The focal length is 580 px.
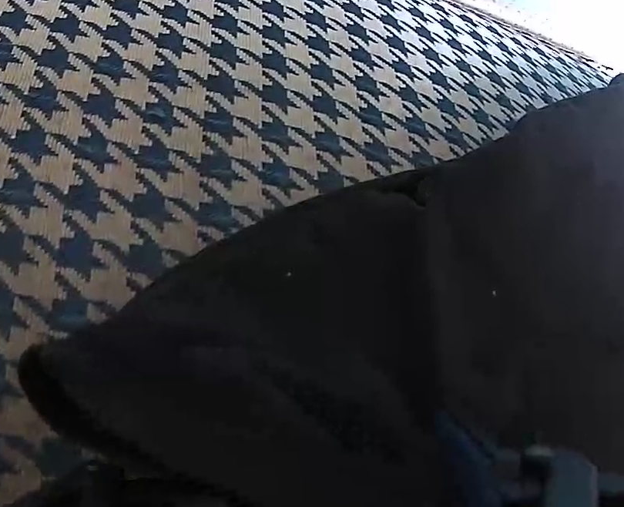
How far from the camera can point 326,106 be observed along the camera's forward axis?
0.259 m

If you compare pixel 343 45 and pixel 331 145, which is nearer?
pixel 331 145

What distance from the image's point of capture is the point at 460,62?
333 millimetres

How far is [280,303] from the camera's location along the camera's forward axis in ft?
0.548

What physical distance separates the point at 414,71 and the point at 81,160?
189 mm

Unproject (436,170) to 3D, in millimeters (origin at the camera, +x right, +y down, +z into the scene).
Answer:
(52, -36, 238)

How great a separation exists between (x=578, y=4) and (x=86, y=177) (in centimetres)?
44.5

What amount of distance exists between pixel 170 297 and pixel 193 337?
0.53 inches

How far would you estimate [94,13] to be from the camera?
0.232 meters

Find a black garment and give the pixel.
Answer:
(527,256)

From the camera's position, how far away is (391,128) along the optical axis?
0.888ft

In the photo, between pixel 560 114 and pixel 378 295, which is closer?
pixel 378 295

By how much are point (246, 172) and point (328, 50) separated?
9.9cm

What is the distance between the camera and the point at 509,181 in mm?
246

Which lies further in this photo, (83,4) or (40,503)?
(83,4)

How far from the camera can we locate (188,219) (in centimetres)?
20.2

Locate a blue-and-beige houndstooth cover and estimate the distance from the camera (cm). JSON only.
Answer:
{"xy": [65, 109], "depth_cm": 20.3}

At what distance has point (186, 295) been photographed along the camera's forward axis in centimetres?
15.7

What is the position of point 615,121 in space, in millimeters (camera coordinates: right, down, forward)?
(180, -83, 305)
